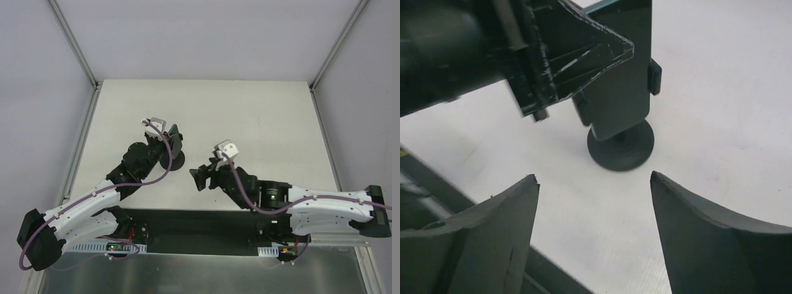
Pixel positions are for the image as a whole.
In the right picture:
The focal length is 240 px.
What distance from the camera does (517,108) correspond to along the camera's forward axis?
46.7 cm

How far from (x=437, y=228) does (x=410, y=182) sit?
1.473 ft

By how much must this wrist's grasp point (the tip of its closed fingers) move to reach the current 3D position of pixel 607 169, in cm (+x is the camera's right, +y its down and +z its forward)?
(1.9, 1.5, 24.2)

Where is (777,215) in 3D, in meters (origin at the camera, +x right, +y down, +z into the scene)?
(0.256, 0.092, 0.334)

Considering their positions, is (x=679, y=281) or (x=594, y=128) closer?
(x=679, y=281)

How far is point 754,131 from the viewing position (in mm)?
393

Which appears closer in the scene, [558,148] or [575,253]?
[575,253]

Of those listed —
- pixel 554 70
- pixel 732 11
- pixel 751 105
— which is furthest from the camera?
pixel 732 11

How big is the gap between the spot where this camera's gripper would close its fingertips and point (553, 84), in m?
0.069

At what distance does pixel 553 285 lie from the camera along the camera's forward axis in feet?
1.078

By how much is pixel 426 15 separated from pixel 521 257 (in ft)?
0.413

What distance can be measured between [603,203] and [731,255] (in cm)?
31.3

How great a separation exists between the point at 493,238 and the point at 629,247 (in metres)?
0.286

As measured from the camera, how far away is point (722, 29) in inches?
19.65

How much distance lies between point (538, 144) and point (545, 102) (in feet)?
0.903

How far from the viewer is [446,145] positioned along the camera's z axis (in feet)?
1.468

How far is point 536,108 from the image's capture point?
0.508 ft

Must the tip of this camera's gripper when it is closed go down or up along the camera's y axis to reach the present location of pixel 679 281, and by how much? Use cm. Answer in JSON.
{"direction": "down", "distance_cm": 3.9}

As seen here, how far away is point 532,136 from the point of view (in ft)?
1.426

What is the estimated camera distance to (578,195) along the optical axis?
378 millimetres

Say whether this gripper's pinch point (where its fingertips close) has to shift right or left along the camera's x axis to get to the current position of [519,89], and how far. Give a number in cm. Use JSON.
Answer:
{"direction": "left", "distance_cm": 4.6}

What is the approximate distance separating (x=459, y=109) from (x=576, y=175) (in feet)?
0.953

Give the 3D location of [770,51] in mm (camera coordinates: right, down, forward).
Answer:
(339, -193, 461)

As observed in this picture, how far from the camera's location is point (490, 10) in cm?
11.3

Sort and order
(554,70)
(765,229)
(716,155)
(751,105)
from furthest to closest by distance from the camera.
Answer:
(751,105)
(716,155)
(554,70)
(765,229)

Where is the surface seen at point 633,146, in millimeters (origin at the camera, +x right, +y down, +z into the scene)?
(60, -6, 387)

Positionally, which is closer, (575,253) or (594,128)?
(594,128)
